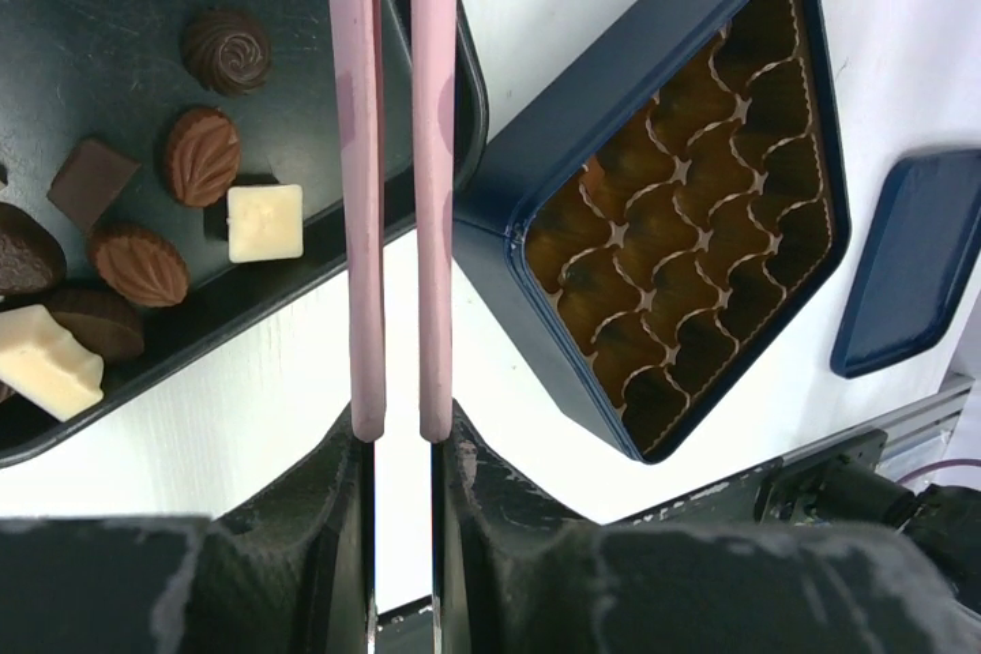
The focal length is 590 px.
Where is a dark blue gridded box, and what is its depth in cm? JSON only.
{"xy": [650, 251], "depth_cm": 28.1}
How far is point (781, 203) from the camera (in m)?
0.322
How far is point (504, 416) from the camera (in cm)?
33.0
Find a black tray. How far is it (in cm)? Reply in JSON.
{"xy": [40, 74], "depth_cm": 18.0}
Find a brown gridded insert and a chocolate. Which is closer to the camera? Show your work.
Brown gridded insert: at (681, 232), depth ≈ 28.2 cm
Chocolate: at (4, 259), depth ≈ 17.8 cm
Compare the depths: 17.8 < 28.2
Closer: chocolate
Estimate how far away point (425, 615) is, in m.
0.355
